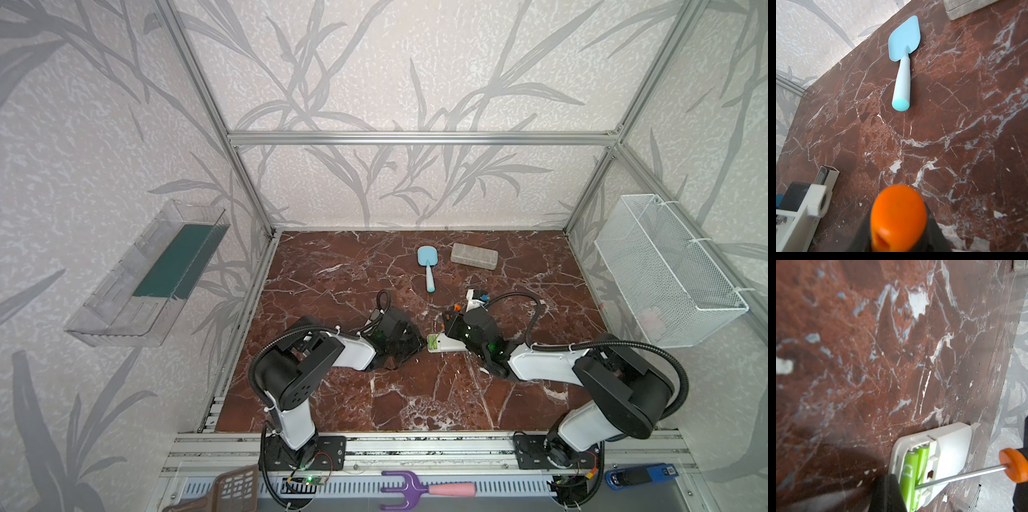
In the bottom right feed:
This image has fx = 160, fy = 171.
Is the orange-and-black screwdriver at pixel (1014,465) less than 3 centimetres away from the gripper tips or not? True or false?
false
